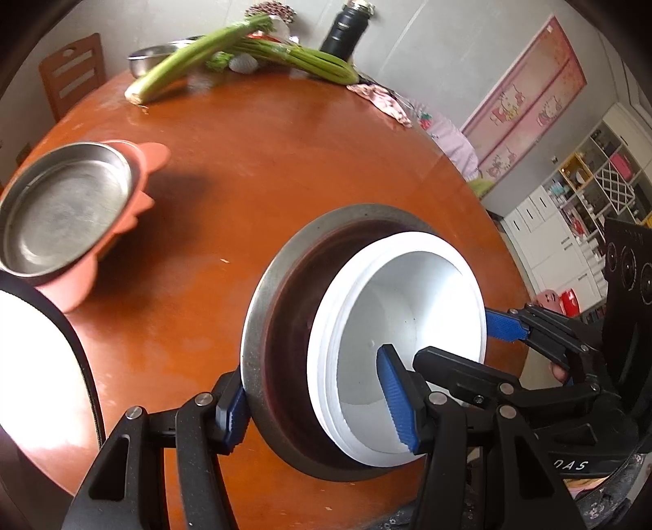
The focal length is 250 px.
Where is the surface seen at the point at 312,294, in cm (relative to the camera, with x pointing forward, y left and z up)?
(10.8, 0.5, -0.4)

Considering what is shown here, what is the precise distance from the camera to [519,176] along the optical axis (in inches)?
69.50

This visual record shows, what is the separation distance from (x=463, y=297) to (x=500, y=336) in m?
0.052

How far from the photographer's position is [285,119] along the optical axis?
0.306 meters

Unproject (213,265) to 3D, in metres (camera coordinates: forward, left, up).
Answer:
(0.164, 0.078, 0.014)

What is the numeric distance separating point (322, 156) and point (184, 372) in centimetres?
27.6

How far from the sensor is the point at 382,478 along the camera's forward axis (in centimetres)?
13.1

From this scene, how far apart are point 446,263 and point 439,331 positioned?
45mm

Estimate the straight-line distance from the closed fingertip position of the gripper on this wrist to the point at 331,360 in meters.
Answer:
0.047

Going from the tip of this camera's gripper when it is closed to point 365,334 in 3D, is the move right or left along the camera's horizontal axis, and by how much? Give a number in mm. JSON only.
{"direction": "right", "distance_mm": 24}

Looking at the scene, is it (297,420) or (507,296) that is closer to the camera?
(297,420)

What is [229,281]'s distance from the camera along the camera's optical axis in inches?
6.43

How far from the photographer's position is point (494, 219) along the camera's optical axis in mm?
2475

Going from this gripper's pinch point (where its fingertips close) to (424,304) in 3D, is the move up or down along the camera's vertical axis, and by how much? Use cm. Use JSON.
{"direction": "up", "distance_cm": 2.3}

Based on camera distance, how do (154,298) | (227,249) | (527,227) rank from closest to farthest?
(154,298) < (227,249) < (527,227)

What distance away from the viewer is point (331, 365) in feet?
0.275

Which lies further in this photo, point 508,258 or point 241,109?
point 508,258

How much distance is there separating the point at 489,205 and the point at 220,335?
9.622 feet

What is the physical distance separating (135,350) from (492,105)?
2005 mm

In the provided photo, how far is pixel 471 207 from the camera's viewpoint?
400mm

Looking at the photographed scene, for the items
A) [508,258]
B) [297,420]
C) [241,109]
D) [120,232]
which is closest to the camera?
[297,420]

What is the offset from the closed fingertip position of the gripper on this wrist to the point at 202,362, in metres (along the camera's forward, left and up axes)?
(0.001, 0.072, -0.012)

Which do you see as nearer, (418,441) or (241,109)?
(418,441)

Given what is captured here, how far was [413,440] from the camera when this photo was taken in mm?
64

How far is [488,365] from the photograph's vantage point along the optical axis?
8.63 inches

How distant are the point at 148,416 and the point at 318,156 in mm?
304

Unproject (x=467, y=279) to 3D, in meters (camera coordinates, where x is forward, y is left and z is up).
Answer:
(0.121, -0.079, 0.003)
